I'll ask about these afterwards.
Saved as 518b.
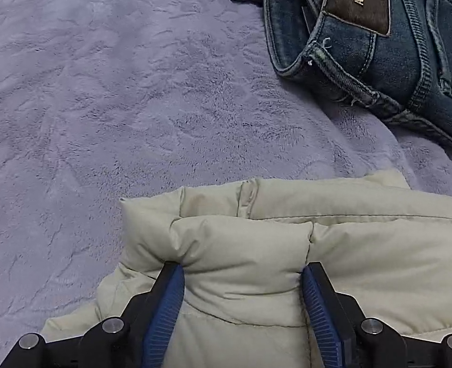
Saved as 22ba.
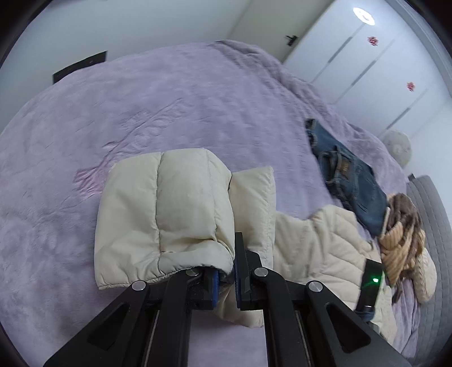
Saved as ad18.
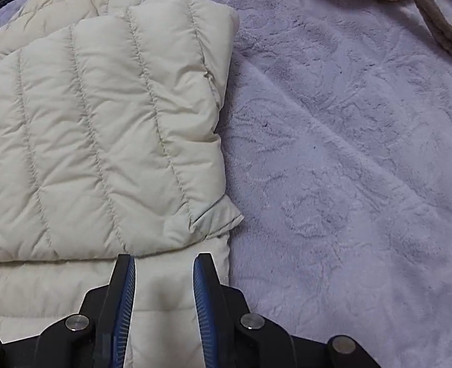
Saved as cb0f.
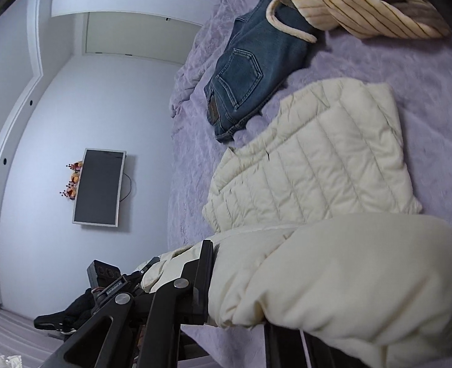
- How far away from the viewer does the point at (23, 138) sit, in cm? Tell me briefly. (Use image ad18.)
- It's 14.5 cm away.
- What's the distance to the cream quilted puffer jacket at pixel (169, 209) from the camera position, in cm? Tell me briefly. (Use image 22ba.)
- About 10.4 cm.
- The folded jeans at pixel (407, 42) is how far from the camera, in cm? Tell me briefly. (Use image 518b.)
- 16.9 cm, roughly.
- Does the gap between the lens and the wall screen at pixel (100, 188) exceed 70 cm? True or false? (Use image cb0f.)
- True
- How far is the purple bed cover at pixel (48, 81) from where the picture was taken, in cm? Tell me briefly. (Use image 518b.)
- Approximately 17.4 cm.
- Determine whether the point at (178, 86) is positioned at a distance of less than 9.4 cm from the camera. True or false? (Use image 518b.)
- False
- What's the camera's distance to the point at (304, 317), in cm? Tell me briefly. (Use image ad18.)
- Around 15.7 cm.
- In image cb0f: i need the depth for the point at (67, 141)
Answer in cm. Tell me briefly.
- Estimated at 129.6 cm.
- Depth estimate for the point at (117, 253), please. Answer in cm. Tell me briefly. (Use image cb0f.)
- 129.2 cm.
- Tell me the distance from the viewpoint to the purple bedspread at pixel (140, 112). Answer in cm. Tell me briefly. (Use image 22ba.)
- 23.1 cm from the camera.
